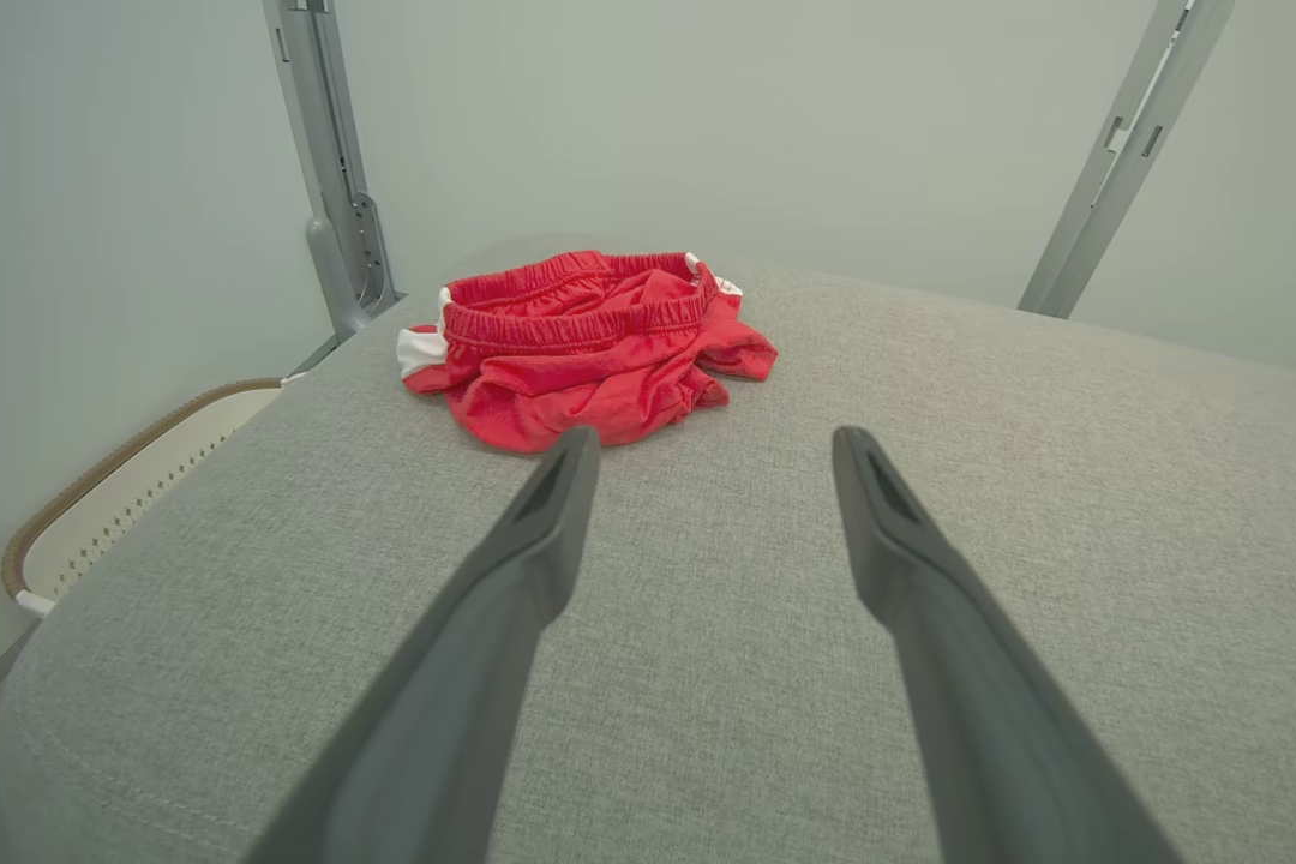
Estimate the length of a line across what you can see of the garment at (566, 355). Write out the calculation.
Physical size: about 20.7 cm
Endpoints: (419, 393), (737, 312)
Apparent size = sqrt((737 - 419)^2 + (393 - 312)^2) = 328 px
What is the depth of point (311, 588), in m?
0.235
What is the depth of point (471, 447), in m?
0.297
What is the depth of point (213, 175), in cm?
59.4
